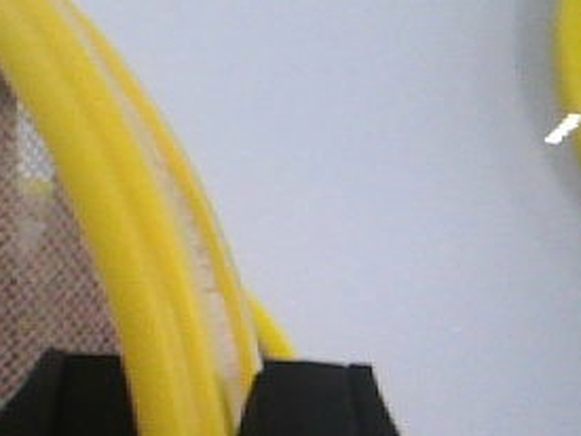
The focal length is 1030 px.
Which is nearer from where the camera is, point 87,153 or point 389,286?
point 87,153

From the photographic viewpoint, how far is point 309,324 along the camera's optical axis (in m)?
0.35

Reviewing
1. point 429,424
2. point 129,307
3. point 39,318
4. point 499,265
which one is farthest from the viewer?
point 499,265

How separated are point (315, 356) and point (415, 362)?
0.108 ft

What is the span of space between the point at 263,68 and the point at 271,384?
28.8 centimetres

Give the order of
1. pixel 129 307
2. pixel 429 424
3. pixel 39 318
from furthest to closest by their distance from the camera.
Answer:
pixel 429 424, pixel 39 318, pixel 129 307

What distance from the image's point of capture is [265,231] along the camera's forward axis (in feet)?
1.19

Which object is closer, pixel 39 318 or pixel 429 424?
pixel 39 318

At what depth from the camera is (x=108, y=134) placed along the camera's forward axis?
92 millimetres

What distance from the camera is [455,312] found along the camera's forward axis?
35.8cm

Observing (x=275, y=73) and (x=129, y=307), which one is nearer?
(x=129, y=307)

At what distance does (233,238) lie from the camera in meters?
0.36

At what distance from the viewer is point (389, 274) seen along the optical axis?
0.36 metres

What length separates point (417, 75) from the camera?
391mm

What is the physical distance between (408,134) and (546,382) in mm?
98

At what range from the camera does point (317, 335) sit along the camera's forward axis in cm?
35.1

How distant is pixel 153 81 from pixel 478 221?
0.13 m

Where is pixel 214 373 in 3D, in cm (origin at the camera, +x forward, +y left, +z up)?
(9.5, 0.7, -1.4)

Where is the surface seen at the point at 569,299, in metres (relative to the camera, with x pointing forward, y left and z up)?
(0.363, -0.094, -0.028)

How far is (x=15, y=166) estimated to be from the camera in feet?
0.44

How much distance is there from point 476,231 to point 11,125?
0.26 m

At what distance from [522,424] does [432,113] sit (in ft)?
0.38

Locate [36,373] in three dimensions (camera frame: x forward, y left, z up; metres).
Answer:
(0.105, 0.026, -0.016)
